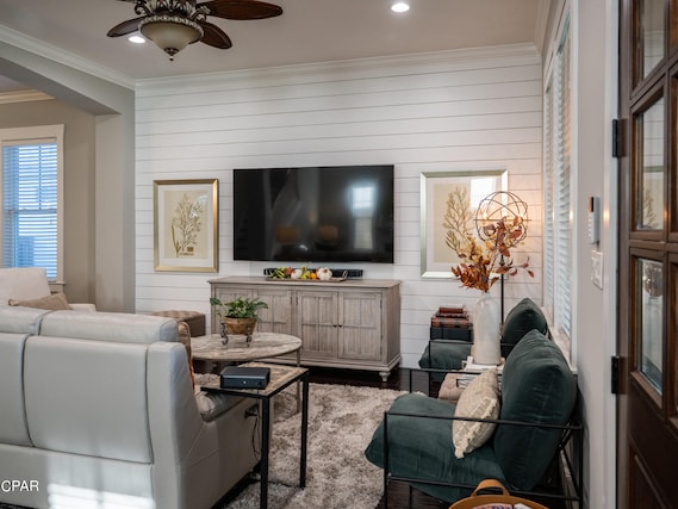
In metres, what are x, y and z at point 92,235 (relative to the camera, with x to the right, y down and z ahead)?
(-2.86, -0.22, 6.34)

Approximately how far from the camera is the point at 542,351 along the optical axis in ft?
7.15

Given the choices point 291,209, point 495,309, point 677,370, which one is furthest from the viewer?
point 291,209

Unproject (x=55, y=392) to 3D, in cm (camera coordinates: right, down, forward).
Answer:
(-117, 57, 226)

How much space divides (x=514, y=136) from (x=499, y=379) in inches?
112

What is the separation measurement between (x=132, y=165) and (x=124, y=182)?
27cm

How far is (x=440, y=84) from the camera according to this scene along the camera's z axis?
5.20 meters

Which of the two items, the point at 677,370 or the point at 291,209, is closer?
the point at 677,370

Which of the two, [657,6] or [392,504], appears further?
[392,504]

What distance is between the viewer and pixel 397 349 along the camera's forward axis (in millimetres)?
5244

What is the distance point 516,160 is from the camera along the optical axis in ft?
16.4

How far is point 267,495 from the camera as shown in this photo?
7.97 feet

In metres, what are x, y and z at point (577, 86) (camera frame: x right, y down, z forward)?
(1.00, -0.71, 2.32)

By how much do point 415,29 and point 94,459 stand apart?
3.96 m

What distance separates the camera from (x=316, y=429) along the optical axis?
356 centimetres

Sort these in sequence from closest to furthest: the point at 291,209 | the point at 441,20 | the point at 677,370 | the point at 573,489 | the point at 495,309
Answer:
the point at 677,370 → the point at 573,489 → the point at 495,309 → the point at 441,20 → the point at 291,209

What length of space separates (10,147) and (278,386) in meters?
6.03

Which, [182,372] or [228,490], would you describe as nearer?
[182,372]

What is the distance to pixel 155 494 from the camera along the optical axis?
2180 millimetres

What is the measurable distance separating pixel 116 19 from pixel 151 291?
2.98 metres

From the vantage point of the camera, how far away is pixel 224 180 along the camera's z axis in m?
5.96

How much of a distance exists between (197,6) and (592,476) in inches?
125

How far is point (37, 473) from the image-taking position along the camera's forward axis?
2343mm
